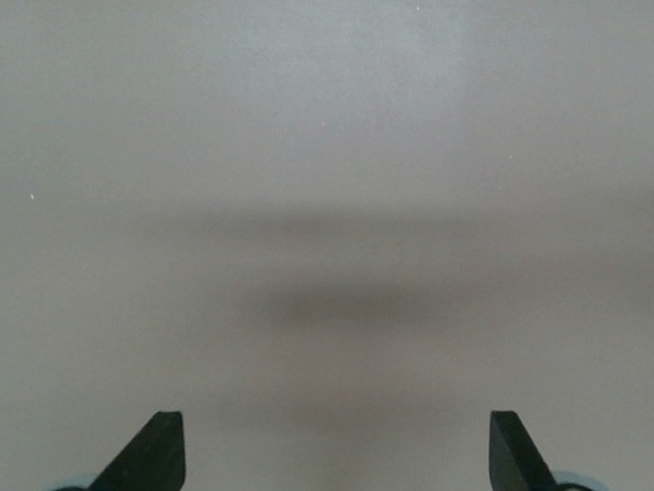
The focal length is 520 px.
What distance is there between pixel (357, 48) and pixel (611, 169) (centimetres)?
~29.5 cm
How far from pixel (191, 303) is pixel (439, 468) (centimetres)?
~35.1 cm
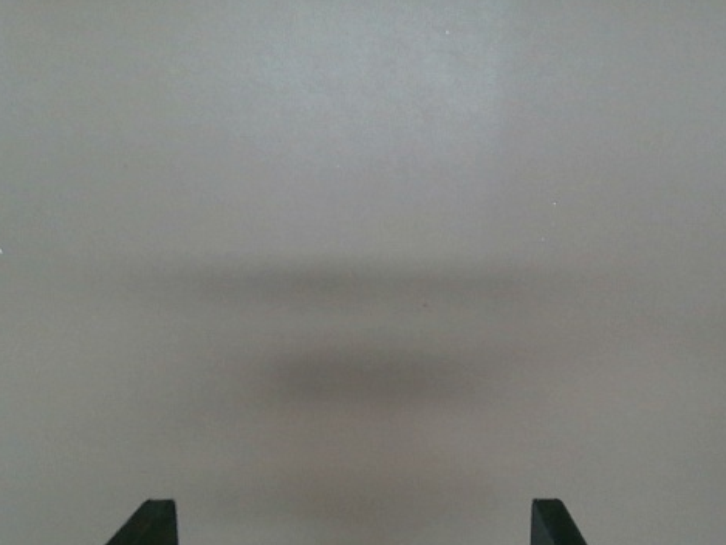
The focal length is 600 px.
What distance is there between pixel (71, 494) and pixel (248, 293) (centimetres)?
~27.5 cm
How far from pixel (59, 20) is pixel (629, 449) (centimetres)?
~64.9 cm
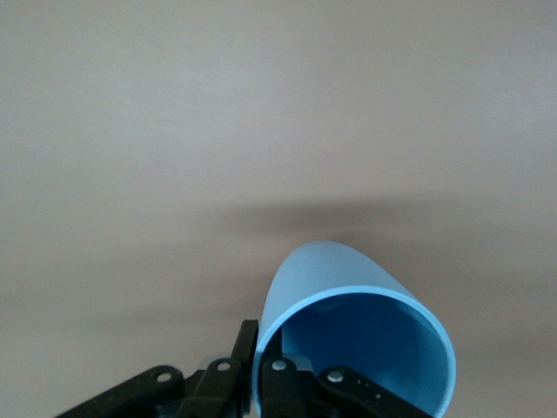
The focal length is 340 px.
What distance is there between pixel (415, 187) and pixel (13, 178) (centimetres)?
~38.3 cm
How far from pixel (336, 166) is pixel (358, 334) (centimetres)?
~15.2 cm
